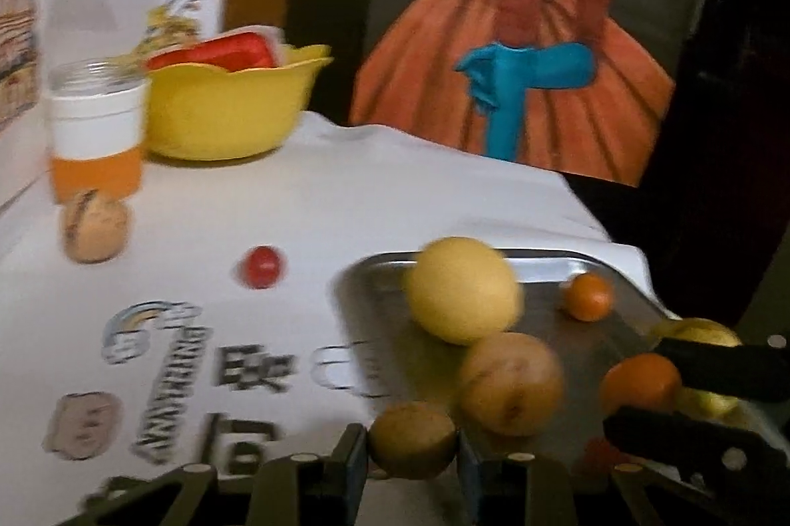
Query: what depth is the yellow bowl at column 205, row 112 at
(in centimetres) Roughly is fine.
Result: around 36cm
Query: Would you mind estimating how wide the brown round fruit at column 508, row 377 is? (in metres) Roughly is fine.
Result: around 0.05m
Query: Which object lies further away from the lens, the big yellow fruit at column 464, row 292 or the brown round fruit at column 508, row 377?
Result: the big yellow fruit
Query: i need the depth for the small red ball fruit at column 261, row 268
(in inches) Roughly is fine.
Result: around 11in
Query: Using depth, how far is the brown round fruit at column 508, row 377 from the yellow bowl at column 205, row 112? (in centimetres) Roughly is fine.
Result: around 32cm
